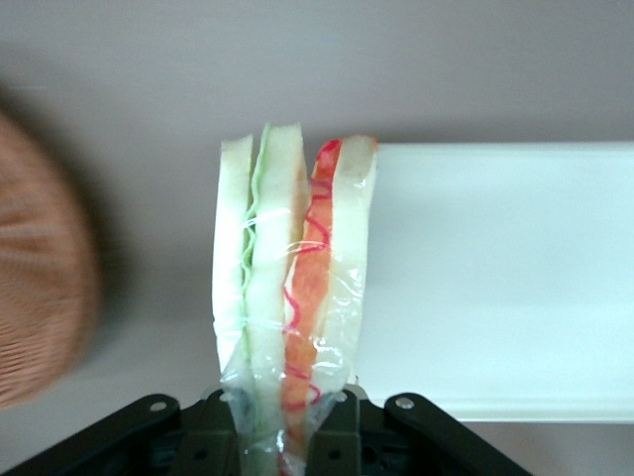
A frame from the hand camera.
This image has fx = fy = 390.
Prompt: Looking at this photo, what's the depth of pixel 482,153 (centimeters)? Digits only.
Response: 28.6

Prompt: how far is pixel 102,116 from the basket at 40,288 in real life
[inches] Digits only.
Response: 6.0

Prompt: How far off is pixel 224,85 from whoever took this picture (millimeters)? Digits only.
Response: 272

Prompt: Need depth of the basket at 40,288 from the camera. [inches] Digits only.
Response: 12.4

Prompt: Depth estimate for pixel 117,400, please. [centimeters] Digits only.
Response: 37.2

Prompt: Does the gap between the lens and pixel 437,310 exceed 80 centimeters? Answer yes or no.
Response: no

